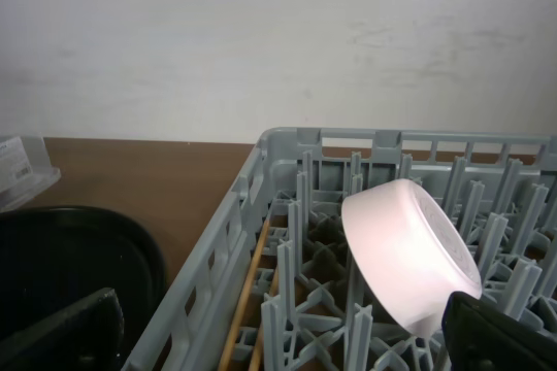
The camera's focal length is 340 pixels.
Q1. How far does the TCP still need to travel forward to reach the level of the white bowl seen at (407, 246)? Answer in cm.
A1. 10.6

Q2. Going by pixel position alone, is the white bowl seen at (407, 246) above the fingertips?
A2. yes

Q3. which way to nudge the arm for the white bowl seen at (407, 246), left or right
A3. right

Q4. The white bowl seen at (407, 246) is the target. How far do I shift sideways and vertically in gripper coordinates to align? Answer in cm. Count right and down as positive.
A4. [8.2, 5.3]

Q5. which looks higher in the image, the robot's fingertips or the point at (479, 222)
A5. the point at (479, 222)

